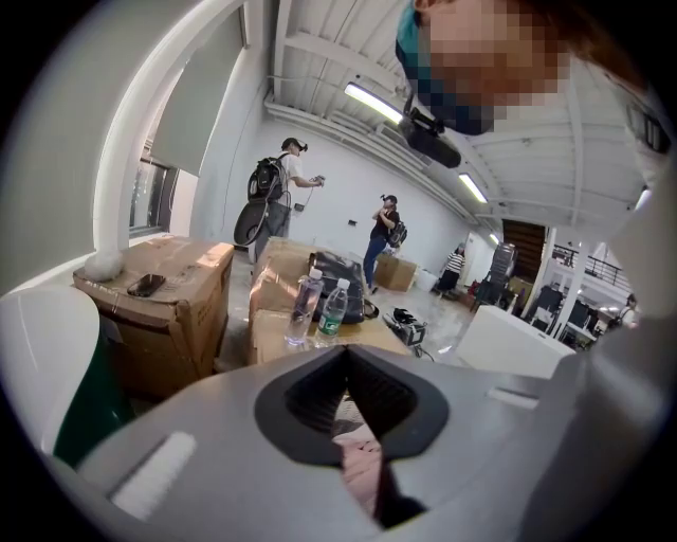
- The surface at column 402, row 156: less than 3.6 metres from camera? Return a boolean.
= true
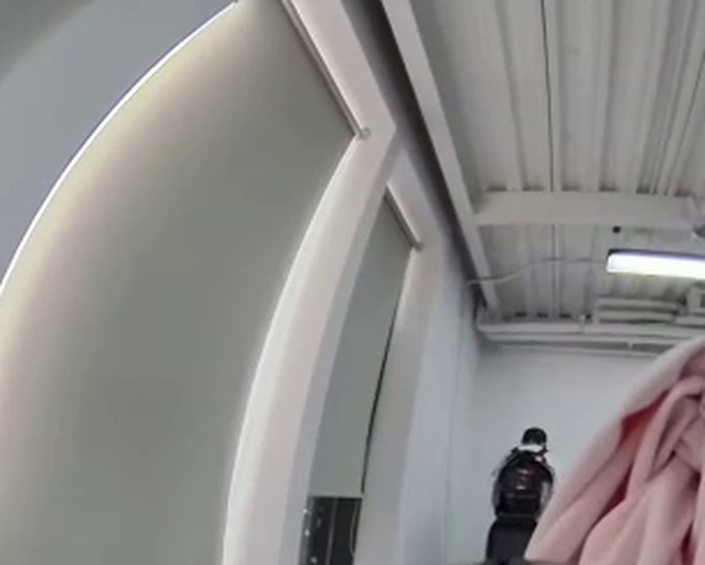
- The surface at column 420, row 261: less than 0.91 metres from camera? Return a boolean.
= false
